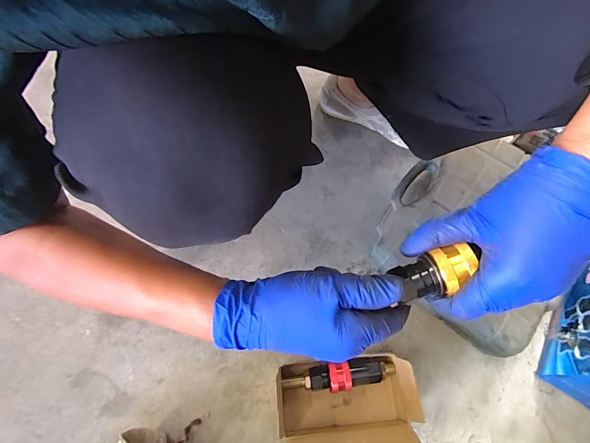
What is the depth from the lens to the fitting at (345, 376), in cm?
44.3
